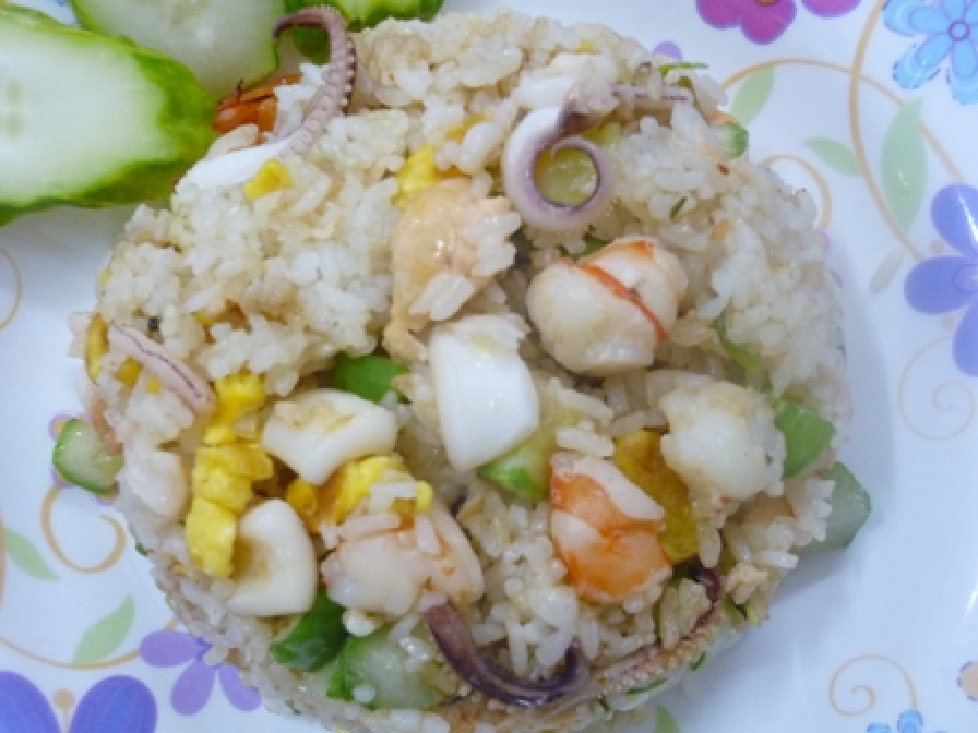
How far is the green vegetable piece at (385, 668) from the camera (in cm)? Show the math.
Edges: (326, 692), (441, 693)
Real size ≈ 2.5 cm
Size in the image = √((441 - 326)² + (693 - 692)²) = 115 px
Focal length ≈ 1190 px
Depth = focal length × real size / size in the image = 1190 × 2.5 / 115 = 25.9 cm
